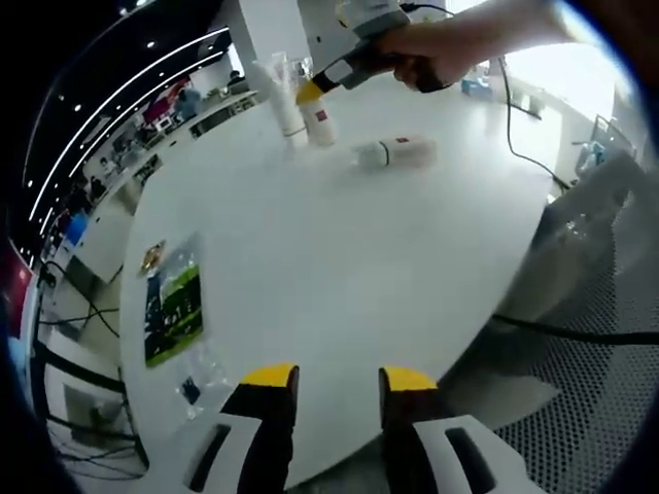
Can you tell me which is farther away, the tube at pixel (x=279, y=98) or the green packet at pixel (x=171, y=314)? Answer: the tube
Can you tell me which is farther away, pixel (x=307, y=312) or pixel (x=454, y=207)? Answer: pixel (x=454, y=207)
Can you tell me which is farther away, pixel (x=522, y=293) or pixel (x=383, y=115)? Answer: pixel (x=383, y=115)
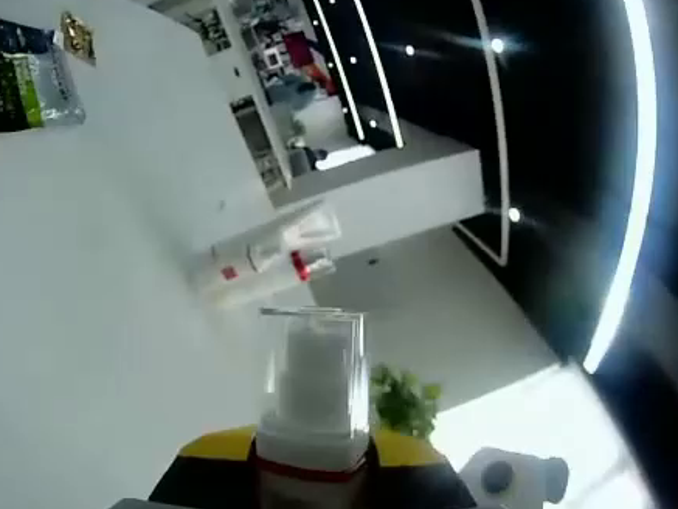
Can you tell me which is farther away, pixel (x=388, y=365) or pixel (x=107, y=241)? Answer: pixel (x=388, y=365)
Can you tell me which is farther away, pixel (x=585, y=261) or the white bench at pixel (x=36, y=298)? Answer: pixel (x=585, y=261)
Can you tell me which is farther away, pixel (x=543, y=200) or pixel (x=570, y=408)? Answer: pixel (x=543, y=200)
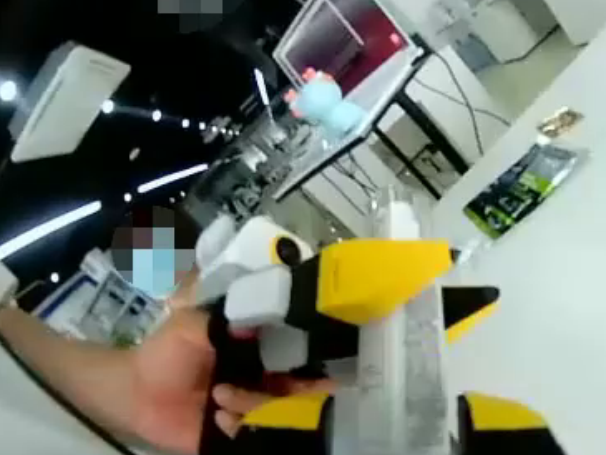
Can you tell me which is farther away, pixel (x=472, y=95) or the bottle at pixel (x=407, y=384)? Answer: pixel (x=472, y=95)
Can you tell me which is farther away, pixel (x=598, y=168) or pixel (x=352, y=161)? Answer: pixel (x=352, y=161)
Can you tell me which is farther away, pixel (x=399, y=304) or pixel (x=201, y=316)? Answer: pixel (x=201, y=316)
